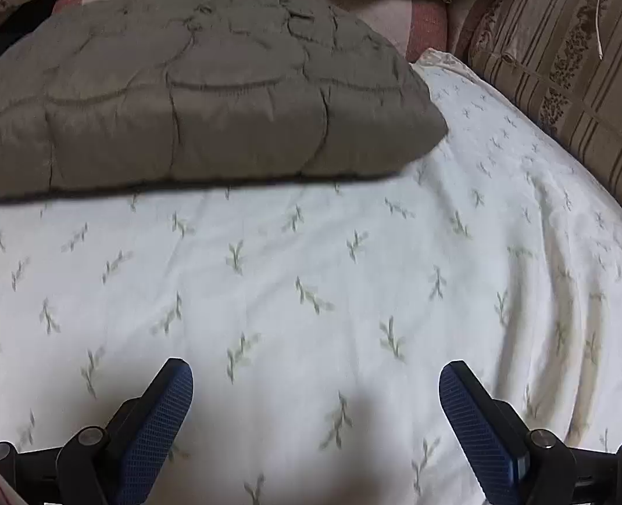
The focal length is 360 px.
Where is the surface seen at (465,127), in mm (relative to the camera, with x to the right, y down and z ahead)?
(194, -158, 401)

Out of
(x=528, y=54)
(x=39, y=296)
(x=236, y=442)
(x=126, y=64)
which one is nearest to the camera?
(x=236, y=442)

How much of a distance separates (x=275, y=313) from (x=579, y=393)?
0.612ft

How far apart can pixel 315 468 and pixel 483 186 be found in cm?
27.4

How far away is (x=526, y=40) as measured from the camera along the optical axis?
47.8cm

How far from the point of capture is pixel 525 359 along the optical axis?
171 millimetres

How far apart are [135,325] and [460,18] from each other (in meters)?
0.803

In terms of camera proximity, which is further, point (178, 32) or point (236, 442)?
point (178, 32)

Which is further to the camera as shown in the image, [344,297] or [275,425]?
[344,297]

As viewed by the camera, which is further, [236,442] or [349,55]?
[349,55]

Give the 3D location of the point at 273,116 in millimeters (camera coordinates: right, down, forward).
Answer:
(-25, -90, 223)

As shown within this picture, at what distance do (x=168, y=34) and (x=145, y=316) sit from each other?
0.767ft

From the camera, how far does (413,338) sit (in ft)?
0.604

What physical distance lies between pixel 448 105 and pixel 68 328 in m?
0.500

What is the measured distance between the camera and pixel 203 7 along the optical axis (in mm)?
333

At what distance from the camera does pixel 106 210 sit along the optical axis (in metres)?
0.235

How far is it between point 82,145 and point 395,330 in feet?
0.789

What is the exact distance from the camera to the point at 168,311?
0.181 metres

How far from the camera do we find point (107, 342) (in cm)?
16.0

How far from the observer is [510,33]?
0.512 m

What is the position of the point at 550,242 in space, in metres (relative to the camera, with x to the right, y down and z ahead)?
(0.202, -0.010, 0.252)

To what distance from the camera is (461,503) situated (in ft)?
0.406

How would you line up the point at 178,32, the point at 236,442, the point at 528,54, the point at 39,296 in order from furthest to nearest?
the point at 528,54, the point at 178,32, the point at 39,296, the point at 236,442
